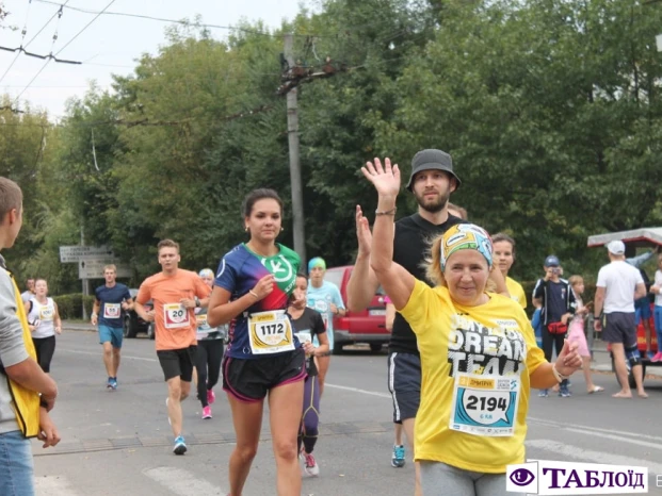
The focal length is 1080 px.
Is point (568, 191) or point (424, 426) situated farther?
point (568, 191)

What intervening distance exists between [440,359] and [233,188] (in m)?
37.4

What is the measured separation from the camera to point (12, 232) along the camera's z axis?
4440 millimetres

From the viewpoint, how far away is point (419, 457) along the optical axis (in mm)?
4222

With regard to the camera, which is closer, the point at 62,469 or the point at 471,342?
the point at 471,342

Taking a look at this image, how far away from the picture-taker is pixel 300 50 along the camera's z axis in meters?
38.8

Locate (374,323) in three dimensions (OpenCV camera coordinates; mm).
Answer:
(934, 1606, 22974)

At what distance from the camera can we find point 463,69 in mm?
27145

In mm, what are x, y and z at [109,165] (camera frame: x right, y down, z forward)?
(-12085, -4503, 58792)

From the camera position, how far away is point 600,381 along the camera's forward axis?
54.6 feet

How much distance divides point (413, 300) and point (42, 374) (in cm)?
150

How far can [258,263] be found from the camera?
6647mm

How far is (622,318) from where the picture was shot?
46.3 ft

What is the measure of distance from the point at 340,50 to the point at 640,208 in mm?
13826

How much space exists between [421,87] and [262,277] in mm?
21917

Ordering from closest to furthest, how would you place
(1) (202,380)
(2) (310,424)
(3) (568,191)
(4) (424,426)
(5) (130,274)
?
(4) (424,426), (2) (310,424), (1) (202,380), (3) (568,191), (5) (130,274)

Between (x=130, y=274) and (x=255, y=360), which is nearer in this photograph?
(x=255, y=360)

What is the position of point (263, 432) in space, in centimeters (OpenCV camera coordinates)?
(-68, 188, 1096)

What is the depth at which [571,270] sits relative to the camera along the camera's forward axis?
97.9 feet

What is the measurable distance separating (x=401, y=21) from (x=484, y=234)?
33.3m

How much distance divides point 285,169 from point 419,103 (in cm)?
1122

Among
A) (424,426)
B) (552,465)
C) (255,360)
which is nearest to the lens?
(552,465)

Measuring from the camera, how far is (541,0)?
91.5 ft
